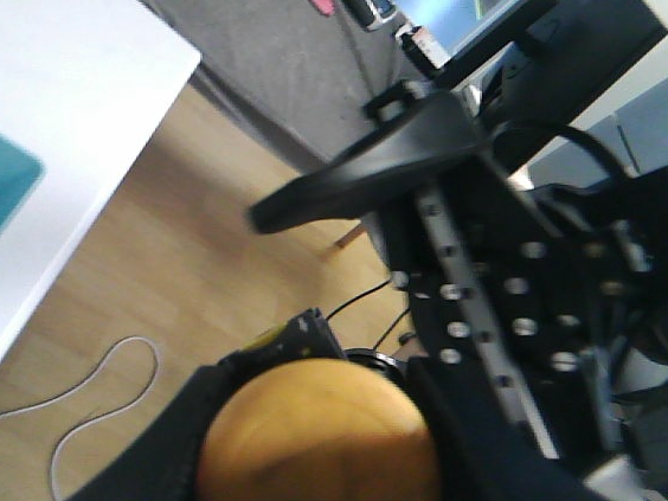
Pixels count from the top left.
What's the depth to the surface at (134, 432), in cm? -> About 107.6 cm.
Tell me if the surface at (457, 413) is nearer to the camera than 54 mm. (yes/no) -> No.
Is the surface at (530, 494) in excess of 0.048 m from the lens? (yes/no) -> Yes.
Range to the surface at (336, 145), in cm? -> About 87.5 cm.
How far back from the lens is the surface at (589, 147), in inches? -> About 7.9 in.
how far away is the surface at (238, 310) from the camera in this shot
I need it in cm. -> About 132.7 cm.
